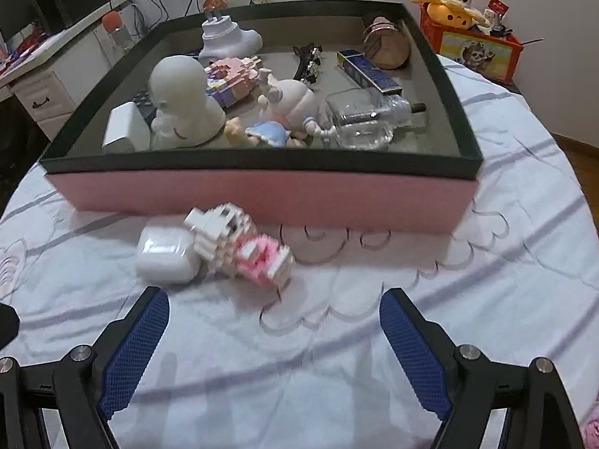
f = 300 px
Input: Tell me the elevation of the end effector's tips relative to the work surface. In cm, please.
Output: 2.2 centimetres.
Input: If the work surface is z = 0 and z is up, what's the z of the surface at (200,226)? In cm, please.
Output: 3.4 centimetres.
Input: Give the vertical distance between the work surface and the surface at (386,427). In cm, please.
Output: 0.0 centimetres.
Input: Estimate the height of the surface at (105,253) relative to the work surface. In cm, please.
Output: 0.0 centimetres.
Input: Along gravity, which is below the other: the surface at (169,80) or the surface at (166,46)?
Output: The surface at (166,46).
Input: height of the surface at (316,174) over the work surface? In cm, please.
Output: 4.4 centimetres.
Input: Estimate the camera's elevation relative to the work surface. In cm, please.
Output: 14.8 centimetres.
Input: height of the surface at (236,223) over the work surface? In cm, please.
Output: 3.4 centimetres.
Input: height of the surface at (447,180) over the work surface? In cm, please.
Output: 4.5 centimetres.
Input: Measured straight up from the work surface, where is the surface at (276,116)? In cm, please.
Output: 3.0 centimetres.
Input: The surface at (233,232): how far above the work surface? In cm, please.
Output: 3.3 centimetres.
